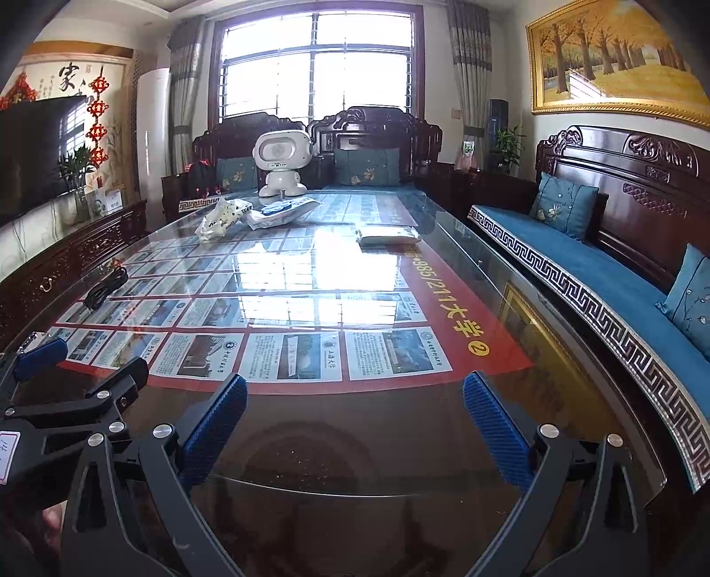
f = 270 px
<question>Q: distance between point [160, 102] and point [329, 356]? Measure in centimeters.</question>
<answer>284</answer>
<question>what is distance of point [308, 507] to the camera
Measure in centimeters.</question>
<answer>13</answer>
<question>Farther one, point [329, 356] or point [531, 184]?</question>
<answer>point [531, 184]</answer>
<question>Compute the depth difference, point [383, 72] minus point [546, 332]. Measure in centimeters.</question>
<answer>155</answer>
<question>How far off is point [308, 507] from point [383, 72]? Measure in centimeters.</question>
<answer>278</answer>
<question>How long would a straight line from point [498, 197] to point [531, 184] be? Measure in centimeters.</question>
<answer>29</answer>
